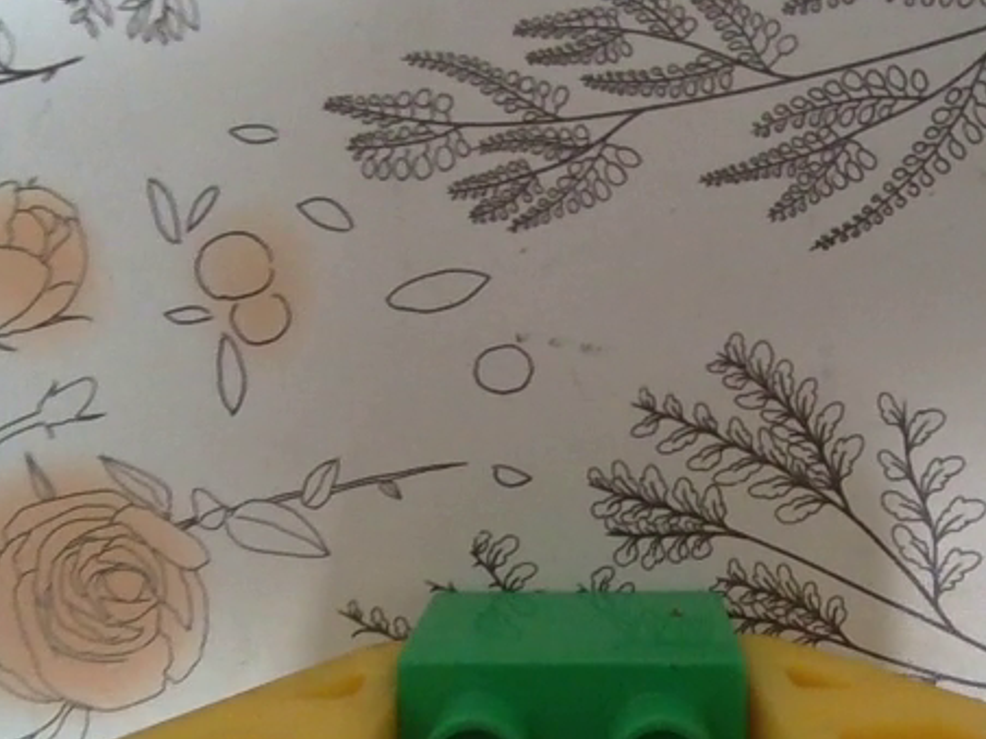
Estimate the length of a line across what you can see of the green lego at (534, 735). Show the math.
Actual size ≈ 3.1 cm
Endpoints: (400, 735), (747, 735)
Size in the image = 747 - 400 = 347 px
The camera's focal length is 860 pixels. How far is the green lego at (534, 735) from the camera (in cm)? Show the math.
Distance = focal length × actual size / size in the image = 860 × 3.1 / 347 = 7.7 cm
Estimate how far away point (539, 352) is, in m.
0.09
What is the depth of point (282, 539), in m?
0.10
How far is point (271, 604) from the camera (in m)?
0.10
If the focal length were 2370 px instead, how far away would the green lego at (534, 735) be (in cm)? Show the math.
Distance = focal length × actual size / size in the image = 2370 × 3.1 / 347 = 21.2 cm
